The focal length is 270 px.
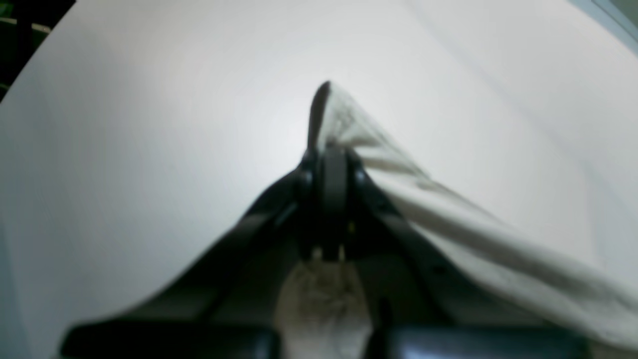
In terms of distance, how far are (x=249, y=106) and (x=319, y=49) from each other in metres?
0.10

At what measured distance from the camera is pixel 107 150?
196 millimetres

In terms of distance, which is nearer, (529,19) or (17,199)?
(17,199)

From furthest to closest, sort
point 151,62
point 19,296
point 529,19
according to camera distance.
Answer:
point 529,19
point 151,62
point 19,296

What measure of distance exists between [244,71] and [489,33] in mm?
295

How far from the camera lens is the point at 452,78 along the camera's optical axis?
0.943ft

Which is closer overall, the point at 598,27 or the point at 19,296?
the point at 19,296

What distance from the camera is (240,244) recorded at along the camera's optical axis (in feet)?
0.22

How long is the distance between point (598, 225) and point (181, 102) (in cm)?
41.0

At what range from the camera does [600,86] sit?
342mm

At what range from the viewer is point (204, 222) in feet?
0.64

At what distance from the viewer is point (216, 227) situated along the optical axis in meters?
0.20

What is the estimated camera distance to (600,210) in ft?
0.90

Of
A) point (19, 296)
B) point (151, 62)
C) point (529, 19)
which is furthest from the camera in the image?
point (529, 19)

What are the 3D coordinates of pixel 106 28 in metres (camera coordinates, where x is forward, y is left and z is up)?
(0.228, 0.186, 0.132)

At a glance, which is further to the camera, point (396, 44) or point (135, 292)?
point (396, 44)

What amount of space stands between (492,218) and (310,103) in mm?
193

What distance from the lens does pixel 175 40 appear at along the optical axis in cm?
23.7

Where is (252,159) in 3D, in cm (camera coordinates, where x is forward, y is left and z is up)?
(21.6, 5.7, 1.8)

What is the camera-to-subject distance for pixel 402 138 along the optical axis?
251 mm

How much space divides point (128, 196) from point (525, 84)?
407 mm

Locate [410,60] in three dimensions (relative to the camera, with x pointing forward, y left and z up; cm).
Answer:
(28.4, -9.1, 12.8)

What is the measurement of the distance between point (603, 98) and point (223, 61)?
45.2cm
